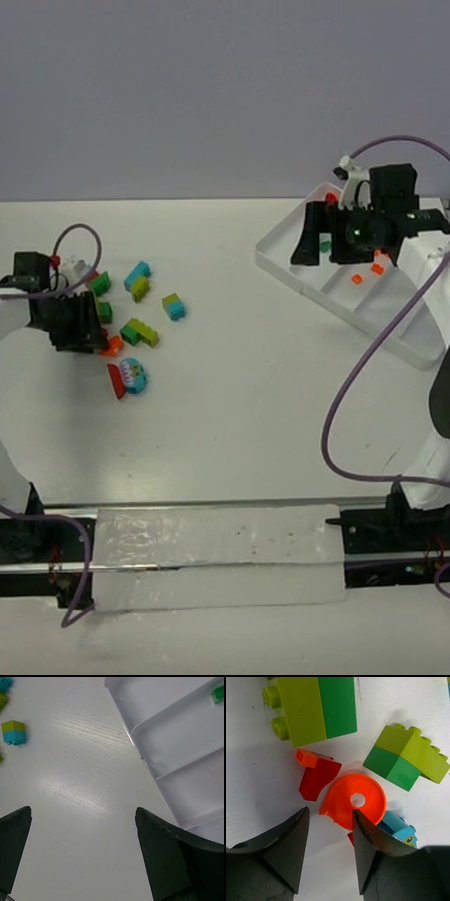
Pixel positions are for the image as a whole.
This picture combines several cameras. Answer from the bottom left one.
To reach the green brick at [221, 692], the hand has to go right.
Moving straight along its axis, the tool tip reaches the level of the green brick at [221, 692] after 0.17 metres.
